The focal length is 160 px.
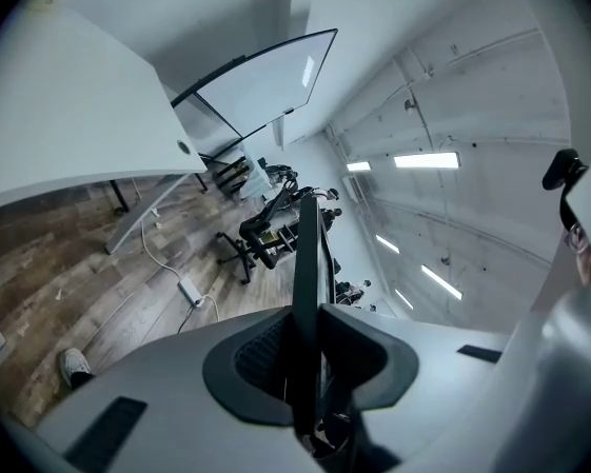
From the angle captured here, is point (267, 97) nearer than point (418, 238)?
Yes

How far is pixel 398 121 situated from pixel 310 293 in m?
3.348

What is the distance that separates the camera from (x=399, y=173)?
9.647ft

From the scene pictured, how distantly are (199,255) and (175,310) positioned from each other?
0.579 m

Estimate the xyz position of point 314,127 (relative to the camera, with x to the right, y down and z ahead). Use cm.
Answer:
(46.2, -278.9, 356.8)

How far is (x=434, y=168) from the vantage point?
5.349ft

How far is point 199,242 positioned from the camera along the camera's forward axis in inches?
55.57

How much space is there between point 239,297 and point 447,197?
10.650ft

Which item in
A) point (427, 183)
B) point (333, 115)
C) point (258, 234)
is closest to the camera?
point (258, 234)

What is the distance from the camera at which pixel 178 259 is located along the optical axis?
3.544ft

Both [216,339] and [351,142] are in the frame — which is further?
[351,142]

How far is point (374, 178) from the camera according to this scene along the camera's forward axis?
3.979 m

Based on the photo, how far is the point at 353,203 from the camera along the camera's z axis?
468.5cm

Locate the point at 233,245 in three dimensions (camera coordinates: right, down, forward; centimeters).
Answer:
(-72.5, 11.3, 180.4)

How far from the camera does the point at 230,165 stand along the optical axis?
259.9 cm

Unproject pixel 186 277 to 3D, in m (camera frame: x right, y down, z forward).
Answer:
(-0.803, 0.309, 1.051)

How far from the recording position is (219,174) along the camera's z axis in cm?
259.0

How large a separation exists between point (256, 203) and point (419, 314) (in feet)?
20.236

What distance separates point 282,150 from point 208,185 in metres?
2.887

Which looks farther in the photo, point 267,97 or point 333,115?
point 333,115

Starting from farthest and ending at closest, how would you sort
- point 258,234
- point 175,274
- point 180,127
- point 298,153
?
point 298,153, point 258,234, point 175,274, point 180,127

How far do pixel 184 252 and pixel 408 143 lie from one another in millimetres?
3611

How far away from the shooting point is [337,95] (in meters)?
2.042
